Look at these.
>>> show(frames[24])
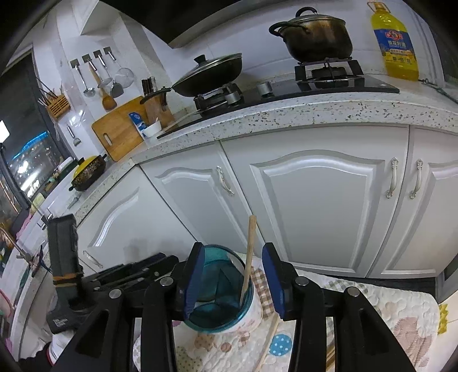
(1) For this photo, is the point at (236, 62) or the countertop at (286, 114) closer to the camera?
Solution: countertop at (286, 114)
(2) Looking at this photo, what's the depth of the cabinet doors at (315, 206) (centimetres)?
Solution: 43.1
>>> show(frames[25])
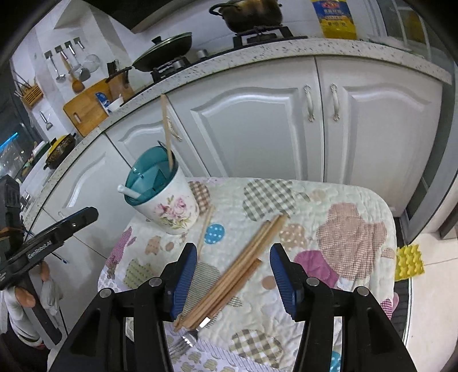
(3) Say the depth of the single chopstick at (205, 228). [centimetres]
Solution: 32.8
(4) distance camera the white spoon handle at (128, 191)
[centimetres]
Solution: 27.5
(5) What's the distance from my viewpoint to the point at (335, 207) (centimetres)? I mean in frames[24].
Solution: 39.9
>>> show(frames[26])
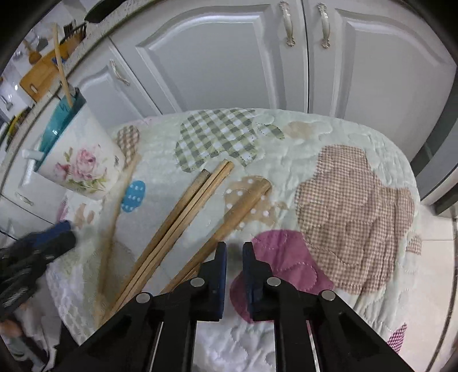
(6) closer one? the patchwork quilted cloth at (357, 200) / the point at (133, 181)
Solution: patchwork quilted cloth at (357, 200)
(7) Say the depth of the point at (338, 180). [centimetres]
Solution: 13.0
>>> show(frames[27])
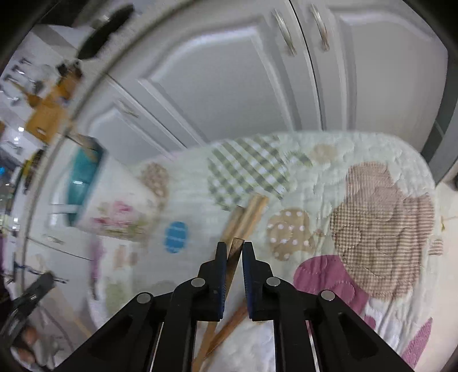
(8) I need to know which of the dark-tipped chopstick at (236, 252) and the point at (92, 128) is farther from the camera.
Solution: point at (92, 128)
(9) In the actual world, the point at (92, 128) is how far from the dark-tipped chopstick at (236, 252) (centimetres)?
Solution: 69.4
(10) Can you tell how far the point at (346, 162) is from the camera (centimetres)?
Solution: 14.9
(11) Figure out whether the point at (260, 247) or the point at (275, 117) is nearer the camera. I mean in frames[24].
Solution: point at (275, 117)
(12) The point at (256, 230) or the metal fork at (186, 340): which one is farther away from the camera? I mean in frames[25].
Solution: point at (256, 230)
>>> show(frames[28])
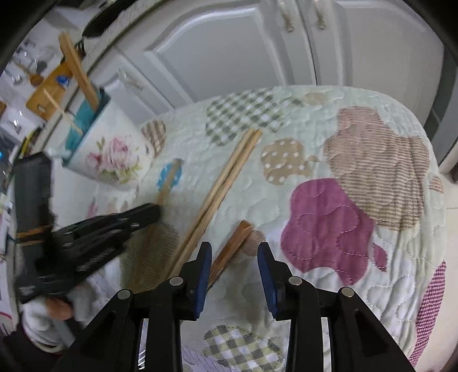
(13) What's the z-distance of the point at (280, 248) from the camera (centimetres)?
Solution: 12.7
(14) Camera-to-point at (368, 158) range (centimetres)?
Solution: 11.6
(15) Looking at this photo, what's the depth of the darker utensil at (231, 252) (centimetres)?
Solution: 14.0
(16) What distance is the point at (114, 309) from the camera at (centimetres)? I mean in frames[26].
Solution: 13.3
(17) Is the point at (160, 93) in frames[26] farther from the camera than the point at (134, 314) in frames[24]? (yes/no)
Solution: Yes
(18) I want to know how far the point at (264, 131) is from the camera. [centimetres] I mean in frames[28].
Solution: 17.2
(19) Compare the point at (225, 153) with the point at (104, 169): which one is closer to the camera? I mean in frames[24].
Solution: point at (225, 153)
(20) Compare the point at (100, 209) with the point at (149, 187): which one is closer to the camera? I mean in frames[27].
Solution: point at (100, 209)
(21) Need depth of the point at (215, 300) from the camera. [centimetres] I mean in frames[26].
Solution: 6.9
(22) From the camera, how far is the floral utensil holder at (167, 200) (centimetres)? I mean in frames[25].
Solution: 27.4
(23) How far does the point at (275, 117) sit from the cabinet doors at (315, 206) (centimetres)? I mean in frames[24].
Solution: 26.0
